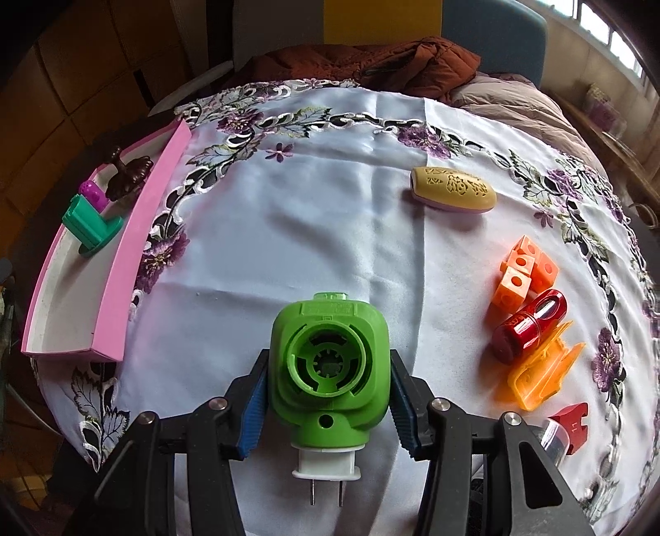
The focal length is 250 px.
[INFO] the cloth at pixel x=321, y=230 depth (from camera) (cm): 17.0
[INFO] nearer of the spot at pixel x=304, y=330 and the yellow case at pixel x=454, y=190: spot at pixel x=304, y=330
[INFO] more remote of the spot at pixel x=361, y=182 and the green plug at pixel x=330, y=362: spot at pixel x=361, y=182
